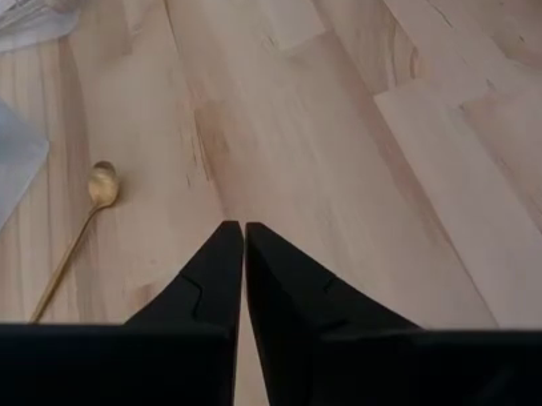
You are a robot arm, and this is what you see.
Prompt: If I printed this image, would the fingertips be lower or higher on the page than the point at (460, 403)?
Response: higher

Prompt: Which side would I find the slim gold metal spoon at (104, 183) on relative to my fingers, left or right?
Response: left

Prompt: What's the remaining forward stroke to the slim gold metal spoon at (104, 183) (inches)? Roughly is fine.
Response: 10

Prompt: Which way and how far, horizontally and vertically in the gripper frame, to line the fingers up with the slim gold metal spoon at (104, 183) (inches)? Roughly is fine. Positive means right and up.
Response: [-4, -3]

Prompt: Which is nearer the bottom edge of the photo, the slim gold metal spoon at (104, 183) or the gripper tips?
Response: the gripper tips

